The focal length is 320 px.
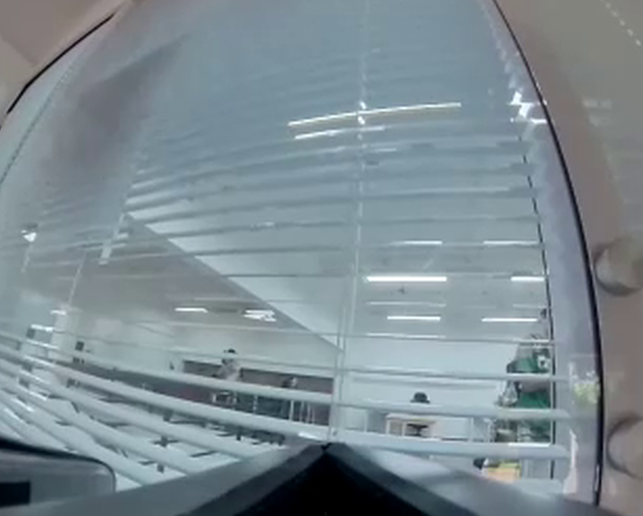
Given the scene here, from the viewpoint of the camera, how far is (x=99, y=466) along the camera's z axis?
119 mm

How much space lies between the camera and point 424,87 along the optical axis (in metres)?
0.29

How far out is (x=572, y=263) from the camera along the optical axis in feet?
0.59

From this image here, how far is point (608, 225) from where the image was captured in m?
0.17

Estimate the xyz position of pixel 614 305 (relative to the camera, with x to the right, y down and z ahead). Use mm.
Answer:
(174, 23, 147)

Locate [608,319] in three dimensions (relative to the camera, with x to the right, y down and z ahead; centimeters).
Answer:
(17.0, 3.2, 14.7)

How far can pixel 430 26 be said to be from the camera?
33.3cm

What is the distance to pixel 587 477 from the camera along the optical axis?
0.12 meters

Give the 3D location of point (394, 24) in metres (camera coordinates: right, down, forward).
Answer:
(0.090, -0.295, 0.352)

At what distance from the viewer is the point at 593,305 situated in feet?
0.52

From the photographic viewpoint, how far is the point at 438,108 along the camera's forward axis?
10.98 inches

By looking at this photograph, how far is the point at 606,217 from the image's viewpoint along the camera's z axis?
17.3 cm
